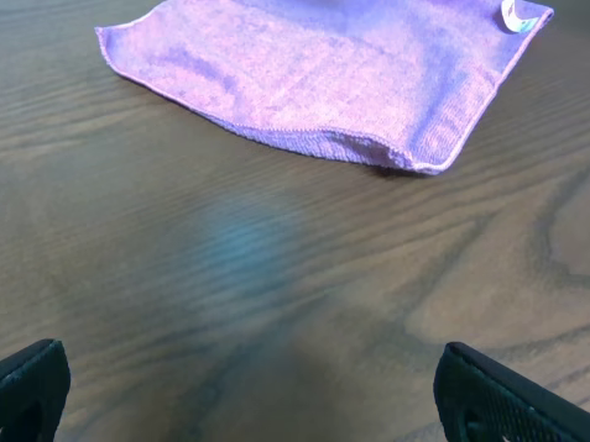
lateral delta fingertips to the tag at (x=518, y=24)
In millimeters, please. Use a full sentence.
Centering the tool tip on the tag at (x=518, y=24) calls for a sideways translation of 223 mm right.
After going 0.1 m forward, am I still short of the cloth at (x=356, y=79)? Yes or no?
yes
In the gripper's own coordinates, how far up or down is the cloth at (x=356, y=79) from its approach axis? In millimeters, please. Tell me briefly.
Move the gripper 35 mm up.
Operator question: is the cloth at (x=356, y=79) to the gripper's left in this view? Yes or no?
no
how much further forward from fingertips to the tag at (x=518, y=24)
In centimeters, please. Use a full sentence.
Looking down the gripper's axis, the fingertips are behind the tag at (x=518, y=24) by 29.6 cm.
